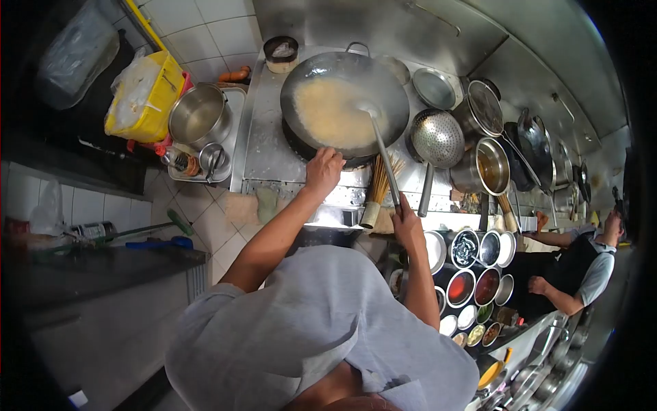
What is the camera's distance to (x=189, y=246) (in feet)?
4.550

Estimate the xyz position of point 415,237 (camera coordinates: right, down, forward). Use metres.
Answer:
(0.219, 0.097, 0.438)

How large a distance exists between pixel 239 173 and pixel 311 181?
40.0cm

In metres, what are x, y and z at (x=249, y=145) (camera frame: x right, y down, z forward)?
(-0.281, -0.199, 0.792)

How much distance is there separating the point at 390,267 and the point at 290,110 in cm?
94.5

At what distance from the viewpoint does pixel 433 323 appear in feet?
1.219

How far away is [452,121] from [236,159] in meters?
0.907

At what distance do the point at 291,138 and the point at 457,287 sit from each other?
0.875 meters

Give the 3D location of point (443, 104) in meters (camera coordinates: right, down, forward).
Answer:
(0.608, -0.445, 0.832)

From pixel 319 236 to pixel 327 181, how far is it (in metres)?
0.956

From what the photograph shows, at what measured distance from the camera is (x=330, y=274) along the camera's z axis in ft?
1.136

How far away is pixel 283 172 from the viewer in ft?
2.589

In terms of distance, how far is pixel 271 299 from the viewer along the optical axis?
0.251 meters

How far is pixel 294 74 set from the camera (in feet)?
2.171

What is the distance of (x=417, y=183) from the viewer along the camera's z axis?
784 mm

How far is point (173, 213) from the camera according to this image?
4.614 ft

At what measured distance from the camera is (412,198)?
800 millimetres

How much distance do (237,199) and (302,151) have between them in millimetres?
305
